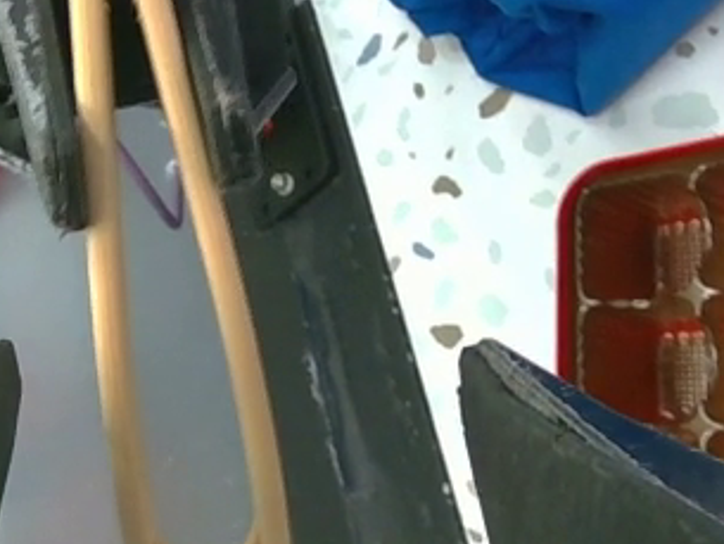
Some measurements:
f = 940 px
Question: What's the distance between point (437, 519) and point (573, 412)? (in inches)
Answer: Roughly 13.3 in.

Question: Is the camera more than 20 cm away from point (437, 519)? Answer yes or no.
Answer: yes

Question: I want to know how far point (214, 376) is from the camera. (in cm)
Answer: Approximately 57.8 cm.

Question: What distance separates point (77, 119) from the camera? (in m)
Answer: That's 0.124 m.

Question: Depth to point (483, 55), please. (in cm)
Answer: Somewhere near 45.3 cm.

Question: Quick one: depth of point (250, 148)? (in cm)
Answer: Somewhere near 13.0 cm.

